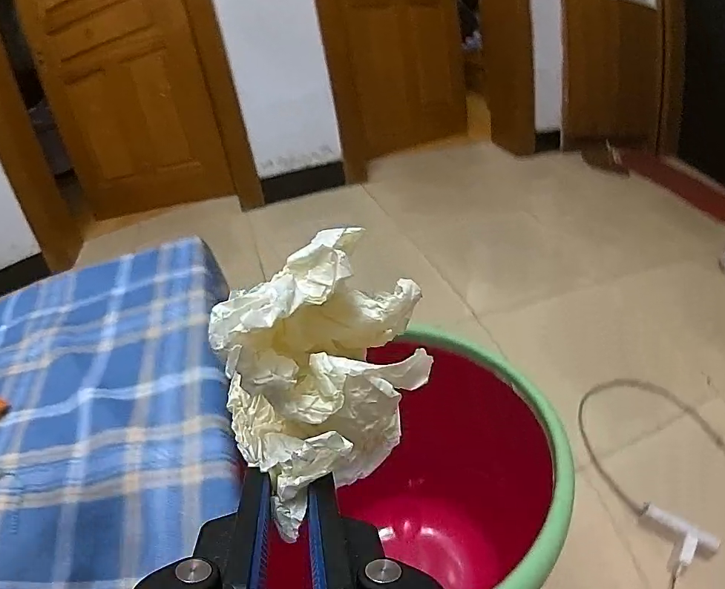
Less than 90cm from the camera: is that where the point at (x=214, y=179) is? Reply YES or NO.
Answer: NO
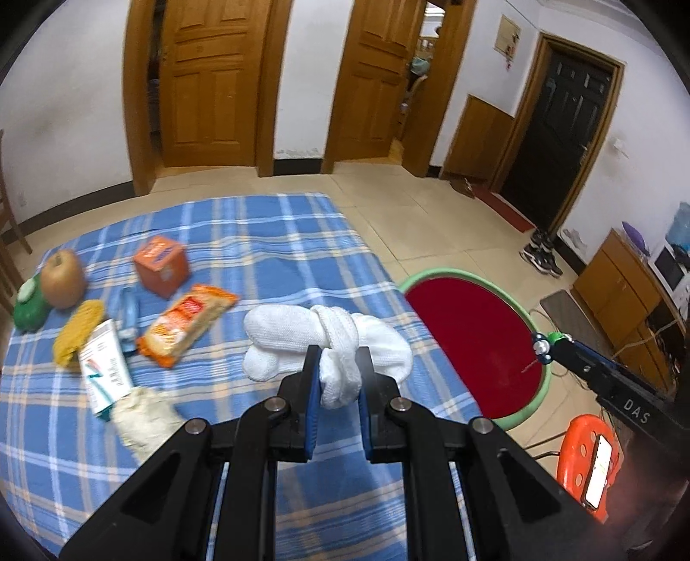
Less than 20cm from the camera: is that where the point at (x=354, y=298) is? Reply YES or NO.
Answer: NO
